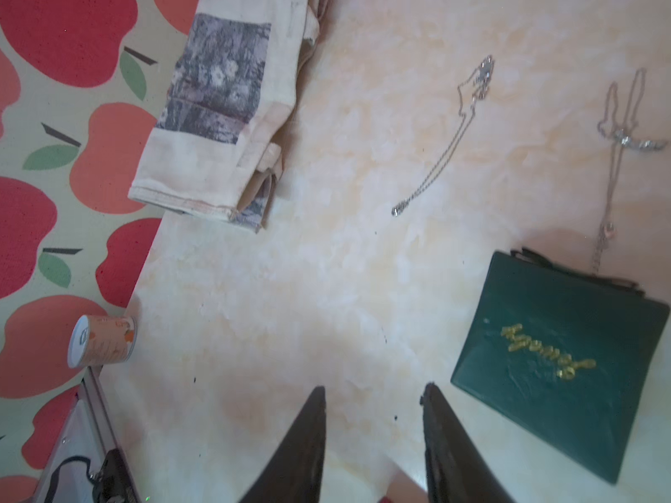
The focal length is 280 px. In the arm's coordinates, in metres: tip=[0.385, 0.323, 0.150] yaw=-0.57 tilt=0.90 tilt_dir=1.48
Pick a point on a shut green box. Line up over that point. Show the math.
Shut green box: pixel (564, 362)
Spot straight below the gripper: (454, 374)
Gap right in the image: about 0.060 m
Gap up in the image: about 0.009 m
Image right, in the arm's axes = (cos(yaw), sin(yaw)) = (cos(-0.57), sin(-0.57)) = (0.842, -0.540)
Image up, in the arm's axes = (-sin(yaw), cos(yaw)) = (0.540, 0.842)
Move = gap right * image right + gap up * image up = 0.060 * (0.842, -0.540) + 0.009 * (0.540, 0.842) = (0.055, -0.025) m
Target = tip + move = (0.385, 0.323) + (0.055, -0.025) = (0.440, 0.298) m
Distance to move = sqrt(0.055^2 + (-0.025)^2) = 0.060 m
Lined up already (within 0.02 m)? 0.060 >= 0.02, so no
